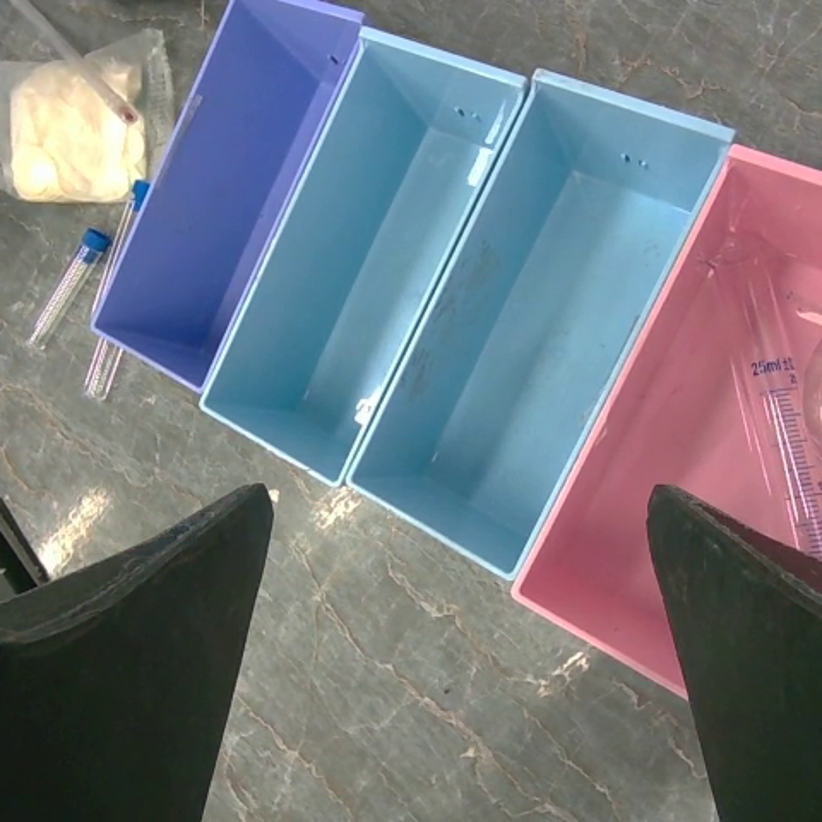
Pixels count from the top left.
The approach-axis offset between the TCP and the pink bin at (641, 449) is 92 millimeters.
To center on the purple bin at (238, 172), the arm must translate left.
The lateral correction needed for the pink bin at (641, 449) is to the right.
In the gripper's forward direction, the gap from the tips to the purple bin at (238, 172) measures 227 millimeters.
